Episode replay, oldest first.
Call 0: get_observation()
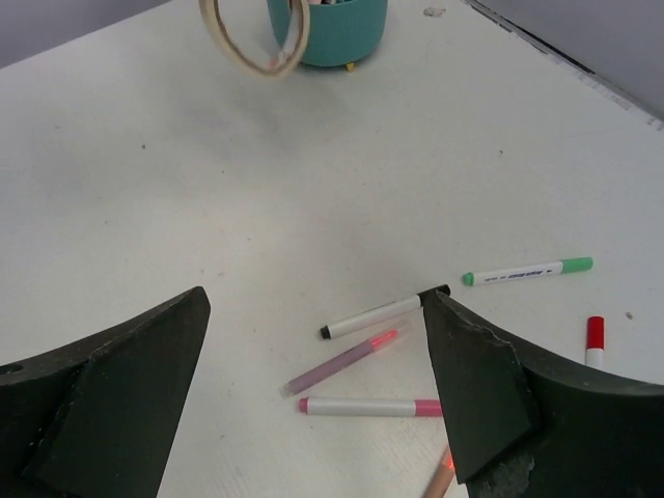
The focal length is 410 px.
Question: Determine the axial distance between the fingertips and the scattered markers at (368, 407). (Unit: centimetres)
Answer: Estimated 3.0 centimeters.

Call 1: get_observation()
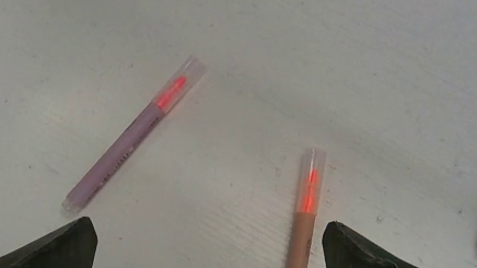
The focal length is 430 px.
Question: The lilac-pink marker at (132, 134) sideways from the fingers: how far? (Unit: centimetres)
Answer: My estimate is 5.0 centimeters to the left.

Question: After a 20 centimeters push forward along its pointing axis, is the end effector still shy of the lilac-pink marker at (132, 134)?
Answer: no

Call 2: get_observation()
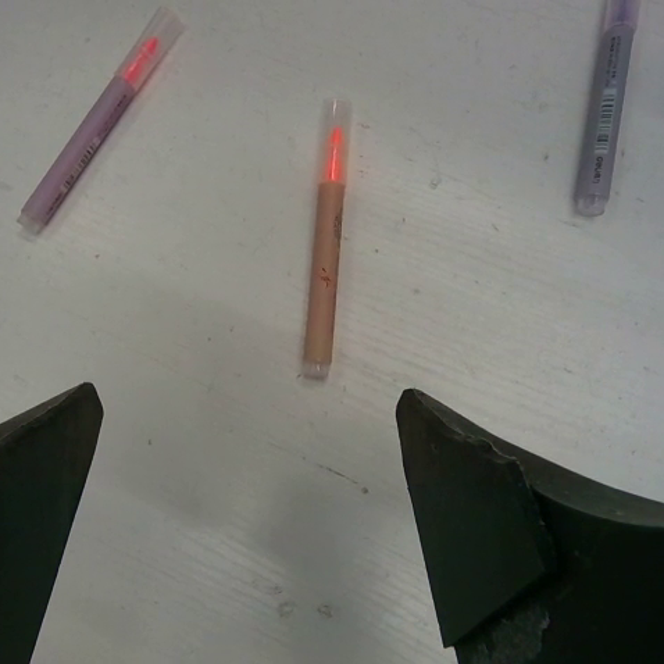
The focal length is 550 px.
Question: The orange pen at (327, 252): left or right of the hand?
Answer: Right.

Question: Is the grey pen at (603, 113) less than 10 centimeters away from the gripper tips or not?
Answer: no

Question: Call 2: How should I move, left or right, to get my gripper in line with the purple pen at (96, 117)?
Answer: That's left.

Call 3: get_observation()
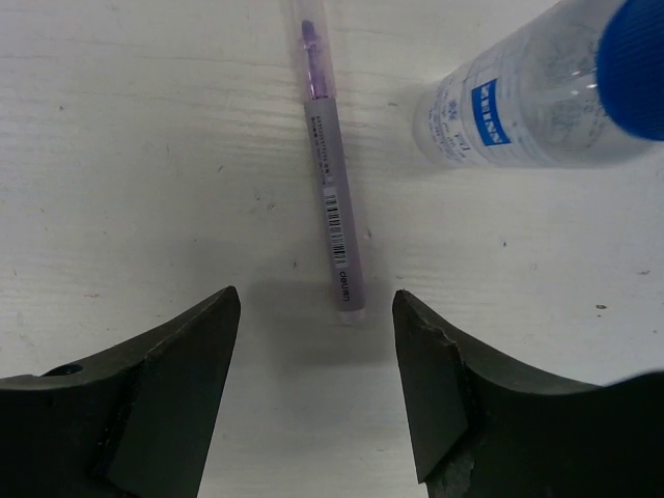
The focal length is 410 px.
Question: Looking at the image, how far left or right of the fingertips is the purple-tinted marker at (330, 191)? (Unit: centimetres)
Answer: Roughly 0.5 centimeters to the right.

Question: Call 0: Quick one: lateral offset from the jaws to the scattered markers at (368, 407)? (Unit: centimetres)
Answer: Looks like 3.5 centimeters to the right.

